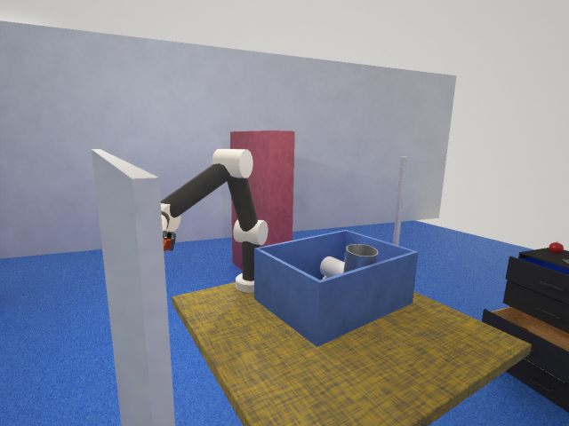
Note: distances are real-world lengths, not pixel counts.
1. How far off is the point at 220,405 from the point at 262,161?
73.4in
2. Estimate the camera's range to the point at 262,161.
112.7in
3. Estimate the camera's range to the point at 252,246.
41.8in
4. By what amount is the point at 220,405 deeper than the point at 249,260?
25.6in
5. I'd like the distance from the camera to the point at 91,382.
73.6in
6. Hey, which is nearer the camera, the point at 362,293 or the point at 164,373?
The point at 164,373
